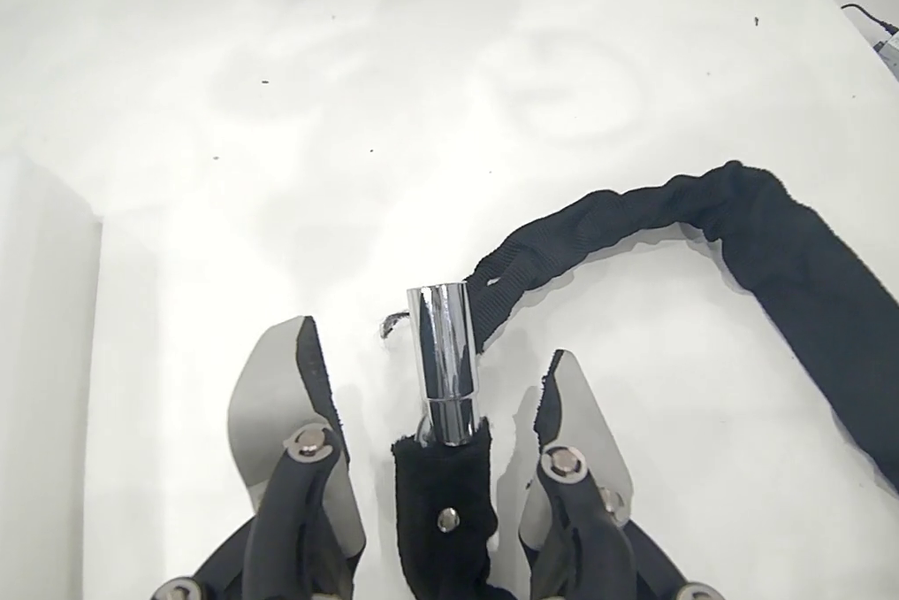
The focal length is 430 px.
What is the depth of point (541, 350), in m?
0.164
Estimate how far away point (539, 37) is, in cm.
22.6
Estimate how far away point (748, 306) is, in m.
0.163
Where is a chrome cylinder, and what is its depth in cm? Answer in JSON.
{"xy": [439, 319], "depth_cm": 12.5}
